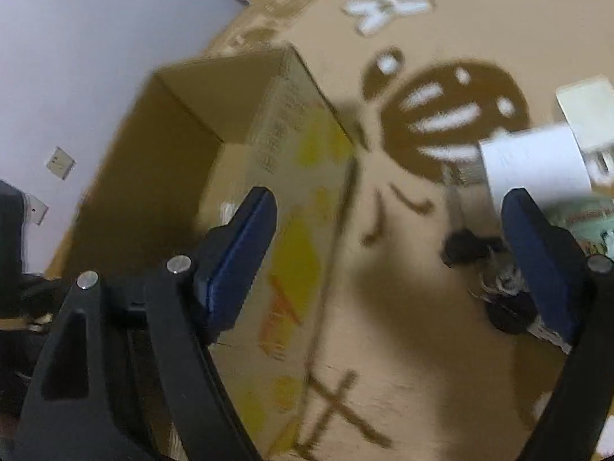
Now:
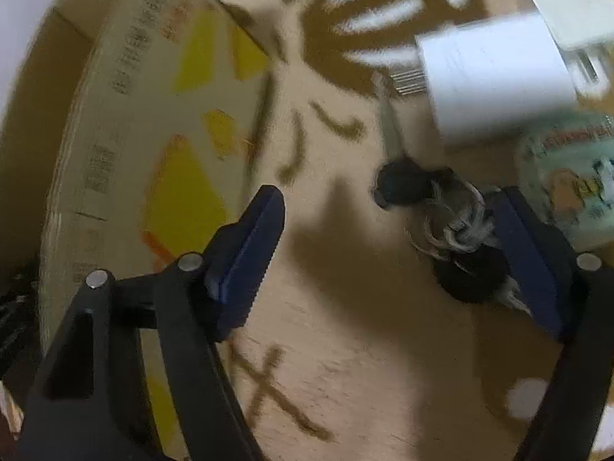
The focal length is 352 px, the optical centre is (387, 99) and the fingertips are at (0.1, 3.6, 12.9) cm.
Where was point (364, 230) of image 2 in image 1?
[431, 282]
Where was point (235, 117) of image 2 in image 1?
[332, 192]
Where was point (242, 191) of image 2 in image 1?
[331, 249]
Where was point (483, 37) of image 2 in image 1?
[527, 142]
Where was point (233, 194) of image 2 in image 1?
[326, 252]
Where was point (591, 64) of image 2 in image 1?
[605, 161]
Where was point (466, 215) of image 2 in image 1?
[510, 269]
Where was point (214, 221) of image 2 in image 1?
[314, 274]
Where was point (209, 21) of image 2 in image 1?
[318, 116]
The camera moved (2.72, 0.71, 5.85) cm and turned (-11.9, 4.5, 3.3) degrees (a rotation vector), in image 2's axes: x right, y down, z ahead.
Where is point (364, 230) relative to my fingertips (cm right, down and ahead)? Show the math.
Match in image 1: (431, 282)
Lens distortion: too large to triangulate
Depth by eye ~ 15.3 cm
Right of the camera ~ -1.1 cm
Down from the camera ~ 6.0 cm
From the fingertips = (right, down, depth) - fingertips = (-1.1, 6.0, 15.3) - (0.1, 3.6, 12.9) = (-1.2, 2.4, 2.4) cm
Would the fingertips close on that exact spot? no
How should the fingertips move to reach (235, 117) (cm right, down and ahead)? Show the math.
Match in image 1: (332, 192)
Lens distortion: too large to triangulate
Depth by eye ~ 17.4 cm
Right of the camera ~ -8.0 cm
Down from the camera ~ 0.9 cm
From the fingertips = (right, down, depth) - fingertips = (-8.0, 0.9, 17.4) - (0.1, 3.6, 12.9) = (-8.1, -2.7, 4.5) cm
Would the fingertips close on that exact spot? no
